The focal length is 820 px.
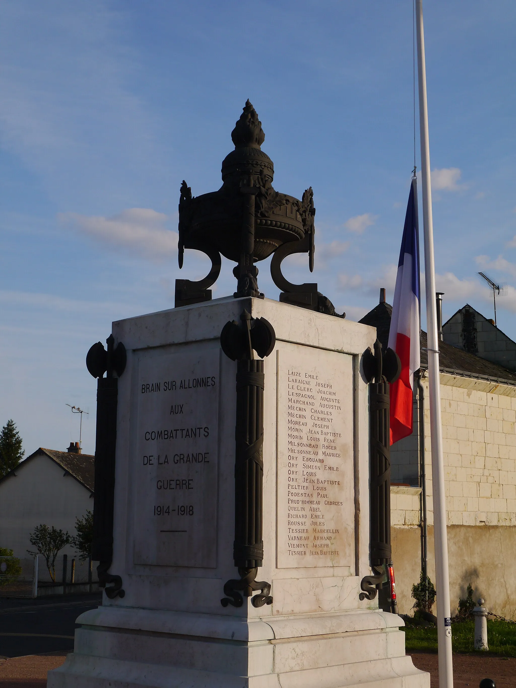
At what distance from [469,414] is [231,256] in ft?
51.9

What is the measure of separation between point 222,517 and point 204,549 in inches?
11.0

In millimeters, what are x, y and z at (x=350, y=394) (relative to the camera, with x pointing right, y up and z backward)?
(758, -418, -6746)

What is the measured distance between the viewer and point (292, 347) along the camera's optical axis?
20.7 feet

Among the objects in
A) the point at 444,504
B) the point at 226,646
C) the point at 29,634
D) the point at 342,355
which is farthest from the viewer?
the point at 29,634

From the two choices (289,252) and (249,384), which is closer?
(249,384)

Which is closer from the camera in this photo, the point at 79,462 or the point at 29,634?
the point at 29,634

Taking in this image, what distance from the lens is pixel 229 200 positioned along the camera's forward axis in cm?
668

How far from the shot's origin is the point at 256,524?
5648mm

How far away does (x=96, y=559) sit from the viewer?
644cm

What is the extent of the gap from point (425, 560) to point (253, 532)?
14703 mm

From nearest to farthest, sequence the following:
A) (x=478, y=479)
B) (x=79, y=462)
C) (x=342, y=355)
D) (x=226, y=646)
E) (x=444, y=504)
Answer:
1. (x=226, y=646)
2. (x=342, y=355)
3. (x=444, y=504)
4. (x=478, y=479)
5. (x=79, y=462)

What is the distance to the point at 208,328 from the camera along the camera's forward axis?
6254mm

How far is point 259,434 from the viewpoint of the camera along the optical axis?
5.77m

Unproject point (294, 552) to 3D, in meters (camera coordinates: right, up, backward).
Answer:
(0.27, -1.52, -6.01)

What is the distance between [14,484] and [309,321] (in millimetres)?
37940

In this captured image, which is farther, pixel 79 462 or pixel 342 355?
pixel 79 462

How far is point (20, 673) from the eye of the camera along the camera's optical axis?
11.4 metres

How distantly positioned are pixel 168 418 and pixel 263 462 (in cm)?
93

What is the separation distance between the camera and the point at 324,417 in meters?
6.45

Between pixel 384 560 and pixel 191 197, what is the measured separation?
3.41 metres

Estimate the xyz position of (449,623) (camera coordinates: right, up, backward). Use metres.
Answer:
(1.92, -2.80, -8.22)

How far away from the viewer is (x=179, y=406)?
6309mm
